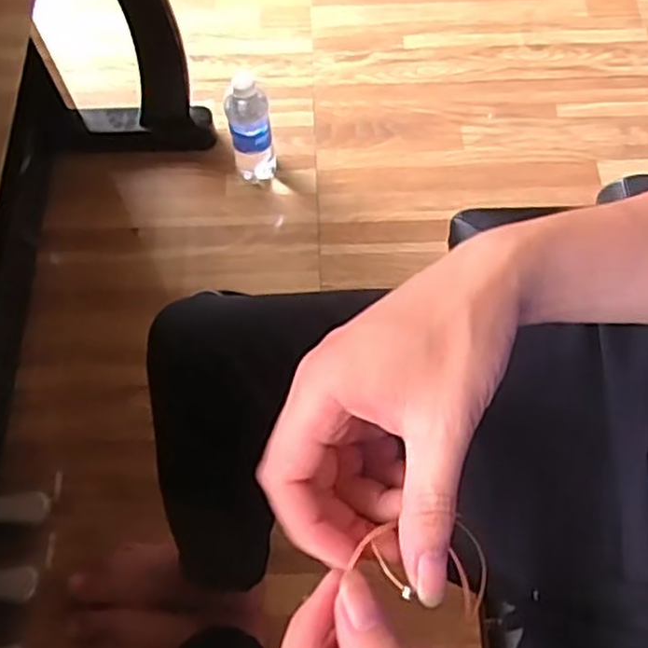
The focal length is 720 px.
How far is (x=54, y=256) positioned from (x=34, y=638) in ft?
1.71

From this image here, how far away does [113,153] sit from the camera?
1.19 m

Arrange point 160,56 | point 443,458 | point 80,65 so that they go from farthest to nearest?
point 80,65
point 160,56
point 443,458

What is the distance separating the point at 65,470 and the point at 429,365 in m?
0.81

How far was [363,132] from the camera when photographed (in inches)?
46.86

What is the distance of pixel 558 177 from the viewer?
1169mm

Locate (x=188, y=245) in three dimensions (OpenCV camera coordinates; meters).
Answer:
(-0.211, -0.123, 1.124)

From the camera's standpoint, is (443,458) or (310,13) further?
(310,13)

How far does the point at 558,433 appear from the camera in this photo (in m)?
0.43

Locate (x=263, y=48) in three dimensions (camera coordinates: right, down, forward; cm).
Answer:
(-10.9, -49.7, 126.5)

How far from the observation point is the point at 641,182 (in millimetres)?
617

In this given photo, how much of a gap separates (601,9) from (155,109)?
82.3 cm

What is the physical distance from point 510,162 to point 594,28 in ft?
1.08

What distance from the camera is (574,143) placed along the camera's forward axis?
118.1 cm

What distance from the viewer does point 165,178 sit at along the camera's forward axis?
117.1cm

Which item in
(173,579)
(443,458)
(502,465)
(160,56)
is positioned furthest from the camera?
(160,56)

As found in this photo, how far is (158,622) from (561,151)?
913 millimetres

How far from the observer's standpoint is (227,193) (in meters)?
1.14

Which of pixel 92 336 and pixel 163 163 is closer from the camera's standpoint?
pixel 92 336

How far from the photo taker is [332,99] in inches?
47.82

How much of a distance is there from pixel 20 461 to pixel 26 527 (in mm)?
91

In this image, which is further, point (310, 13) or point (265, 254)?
point (310, 13)

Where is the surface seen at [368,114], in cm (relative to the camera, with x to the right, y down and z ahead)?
(7.6, -35.6, 119.9)
